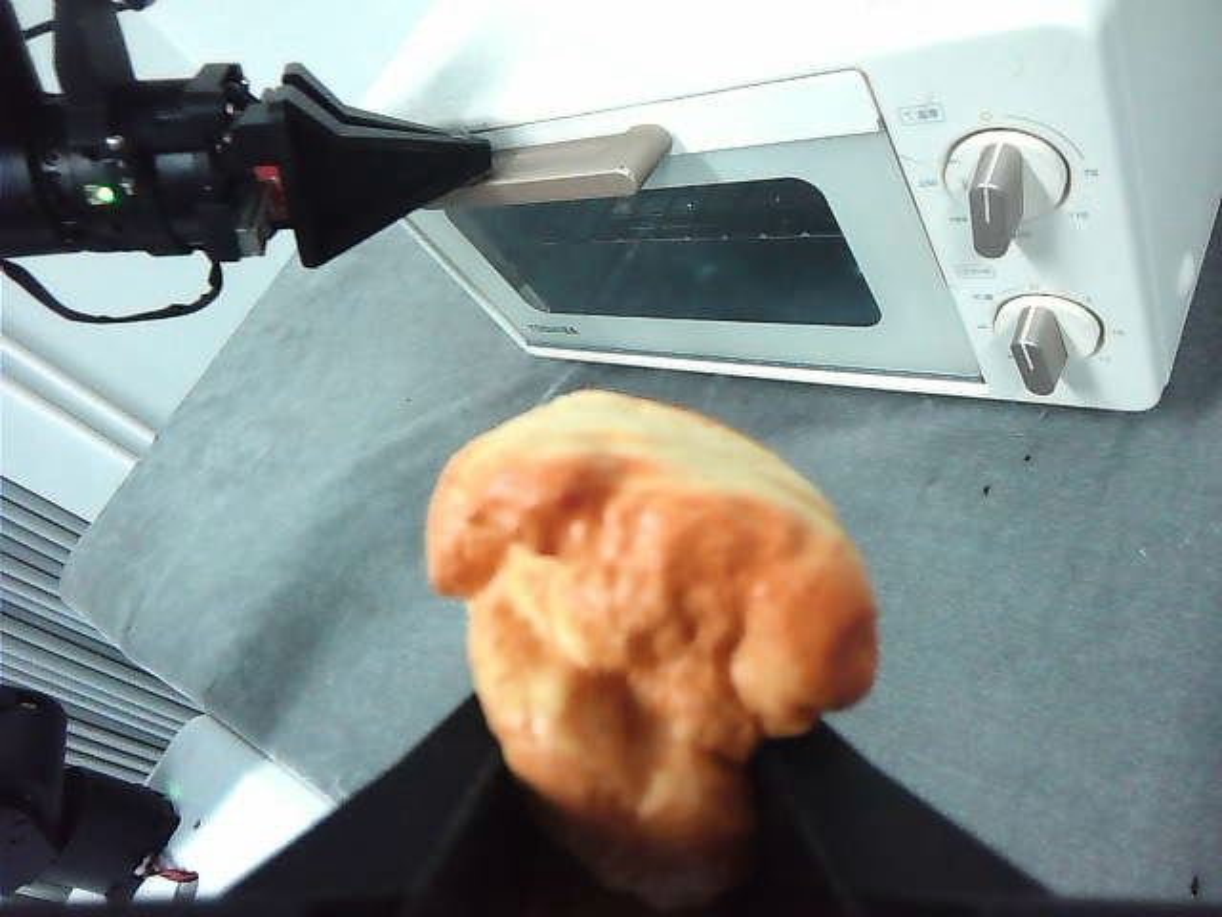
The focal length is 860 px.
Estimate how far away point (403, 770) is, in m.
0.084
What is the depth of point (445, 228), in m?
0.469
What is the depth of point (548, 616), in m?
0.082
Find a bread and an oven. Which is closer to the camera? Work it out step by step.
Bread: pixel (650, 610), depth ~ 7.9 cm
Oven: pixel (764, 58), depth ~ 27.3 cm
Comparison: 7.9 < 27.3
Closer: bread
